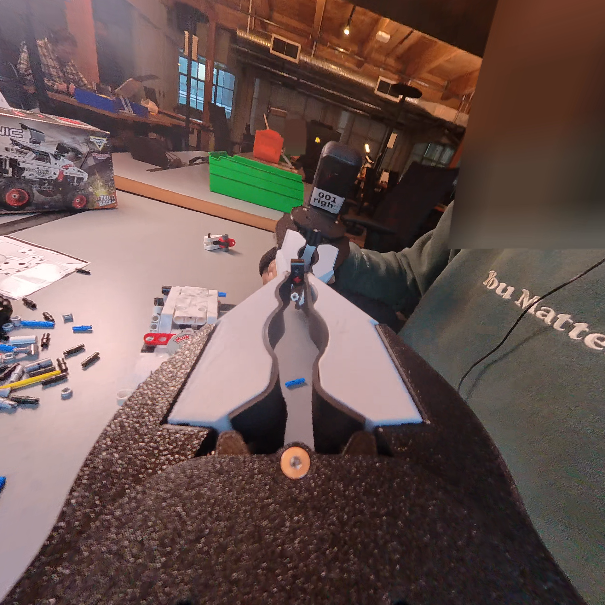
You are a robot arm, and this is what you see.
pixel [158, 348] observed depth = 17.8 cm
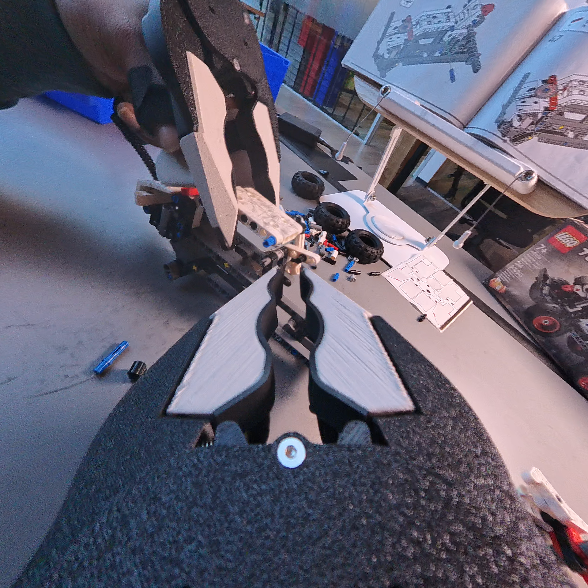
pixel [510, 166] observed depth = 25.8 cm
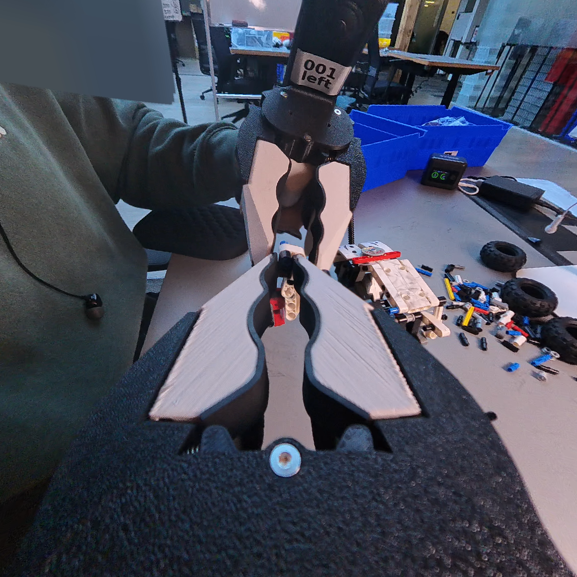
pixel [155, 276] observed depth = 39.4 cm
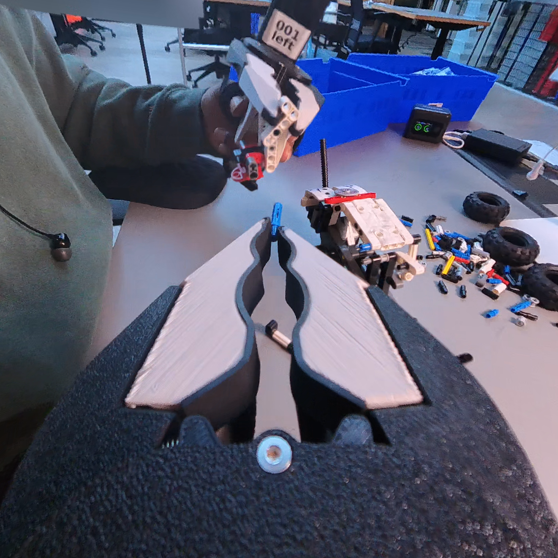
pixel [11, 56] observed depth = 23.4 cm
